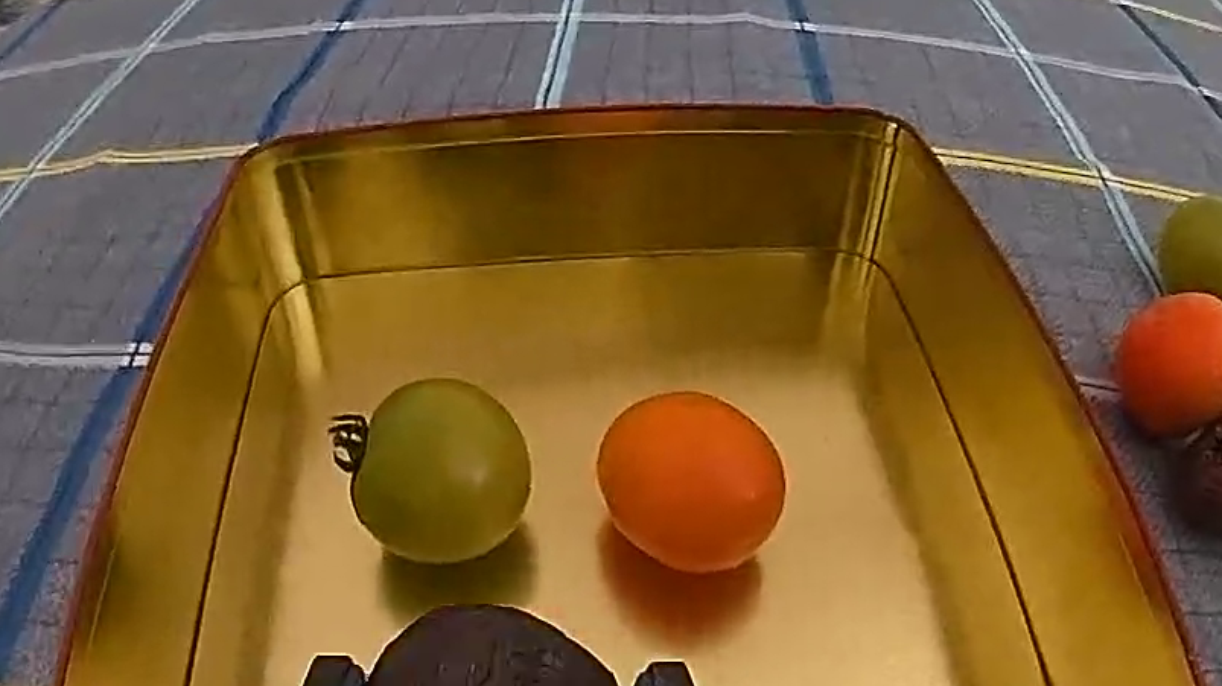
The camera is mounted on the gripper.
Q: Is the x-value of the green tomato at (442, 469) larger than that of the orange fruit at (691, 478) in the image?
A: no
Q: Taking x to grow rightward, would the offset dx = x_object - x_centre for the gold tin tray at (991, 311) be negative or positive?
A: positive
Q: One statement says the gold tin tray at (991, 311) is right of the image centre; another says it is left. Which should be rejected, the second or the first?
A: the second
